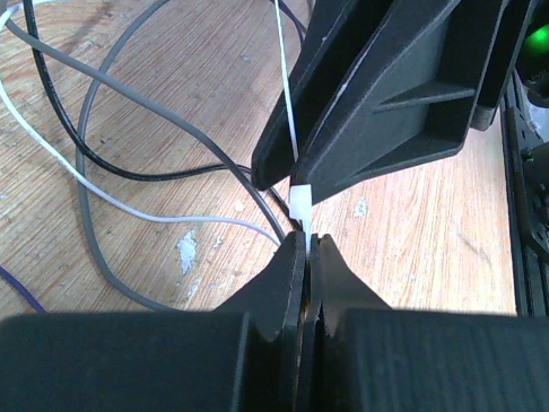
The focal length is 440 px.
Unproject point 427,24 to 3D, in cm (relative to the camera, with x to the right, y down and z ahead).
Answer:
(4.2, -5.0, 11.7)

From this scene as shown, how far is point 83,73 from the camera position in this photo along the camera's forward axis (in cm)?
18.1

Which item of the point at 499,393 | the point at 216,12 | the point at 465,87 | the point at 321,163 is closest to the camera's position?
the point at 499,393

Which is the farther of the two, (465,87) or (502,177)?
(502,177)

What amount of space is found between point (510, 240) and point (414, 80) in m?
0.292

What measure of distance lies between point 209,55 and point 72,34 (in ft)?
0.220

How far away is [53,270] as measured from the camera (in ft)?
0.479

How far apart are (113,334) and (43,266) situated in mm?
125

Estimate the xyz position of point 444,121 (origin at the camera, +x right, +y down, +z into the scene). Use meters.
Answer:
(0.063, -0.031, 0.159)

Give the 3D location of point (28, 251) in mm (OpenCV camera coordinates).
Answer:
(-77, 14, 144)

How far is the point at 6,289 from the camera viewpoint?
0.136 m

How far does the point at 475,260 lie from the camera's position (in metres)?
0.318

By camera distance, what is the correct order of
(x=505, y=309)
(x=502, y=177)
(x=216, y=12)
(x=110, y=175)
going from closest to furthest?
(x=110, y=175)
(x=216, y=12)
(x=505, y=309)
(x=502, y=177)

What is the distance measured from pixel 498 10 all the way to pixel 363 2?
4.2 centimetres

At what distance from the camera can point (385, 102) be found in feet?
0.426

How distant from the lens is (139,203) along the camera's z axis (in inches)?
6.81

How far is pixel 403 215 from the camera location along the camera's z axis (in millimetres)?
283

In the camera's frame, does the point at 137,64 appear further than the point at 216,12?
No

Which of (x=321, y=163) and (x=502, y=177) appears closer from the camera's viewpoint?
(x=321, y=163)

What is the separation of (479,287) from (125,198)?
0.822 ft

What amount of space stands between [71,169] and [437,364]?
0.155 metres

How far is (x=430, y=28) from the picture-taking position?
4.66 inches

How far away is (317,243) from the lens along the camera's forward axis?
130 millimetres
